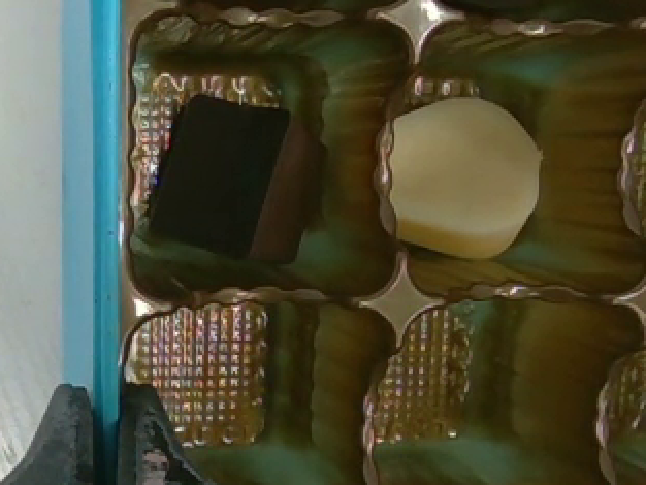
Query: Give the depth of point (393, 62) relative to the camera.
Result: 21.8 cm.
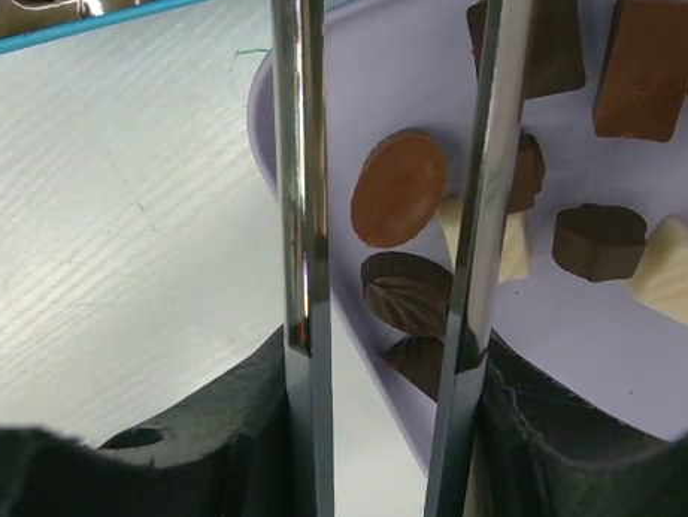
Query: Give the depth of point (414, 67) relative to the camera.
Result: 18.1 cm.
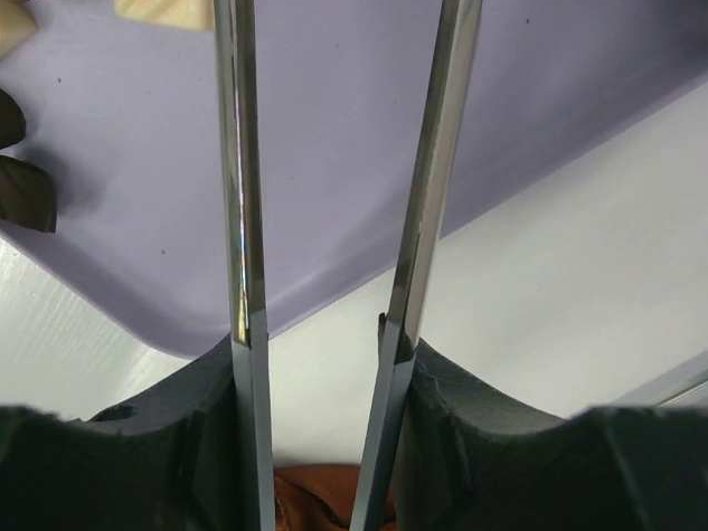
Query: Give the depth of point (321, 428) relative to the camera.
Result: 24.4 cm.
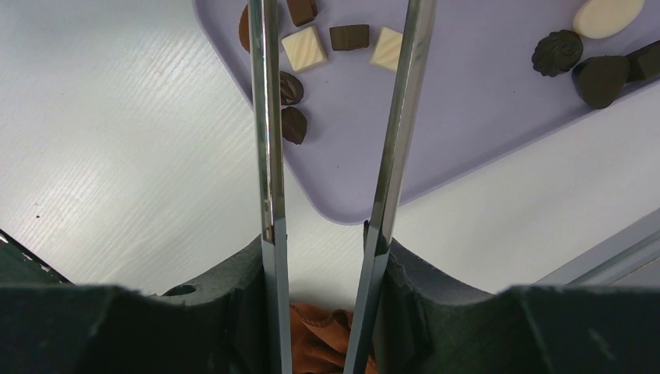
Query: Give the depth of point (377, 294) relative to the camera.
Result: 9.4 cm.
